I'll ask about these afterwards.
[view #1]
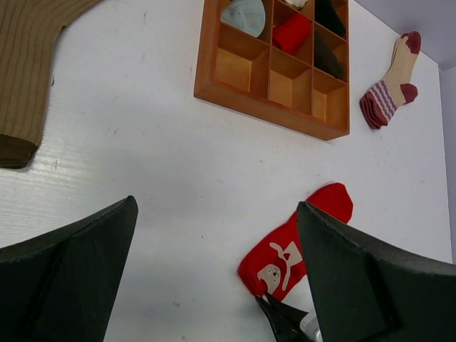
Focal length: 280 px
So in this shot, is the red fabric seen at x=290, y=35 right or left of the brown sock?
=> Right
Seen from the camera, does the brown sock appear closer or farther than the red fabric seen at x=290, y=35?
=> Closer
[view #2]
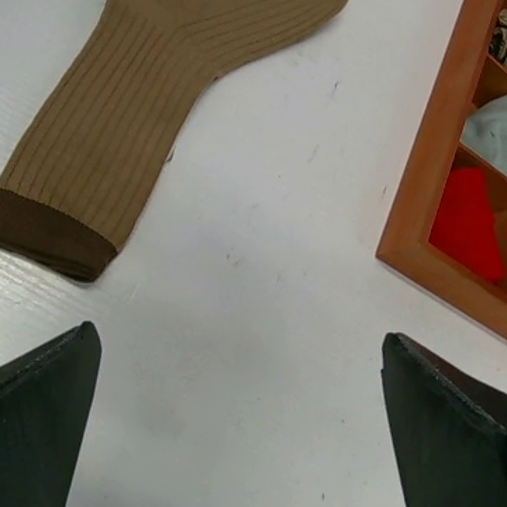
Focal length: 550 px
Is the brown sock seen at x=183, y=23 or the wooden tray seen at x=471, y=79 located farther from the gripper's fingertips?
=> The wooden tray
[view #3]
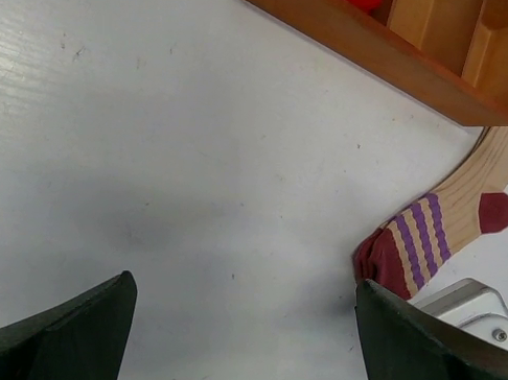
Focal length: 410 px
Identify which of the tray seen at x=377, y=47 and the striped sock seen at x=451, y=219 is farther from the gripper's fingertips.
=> The striped sock
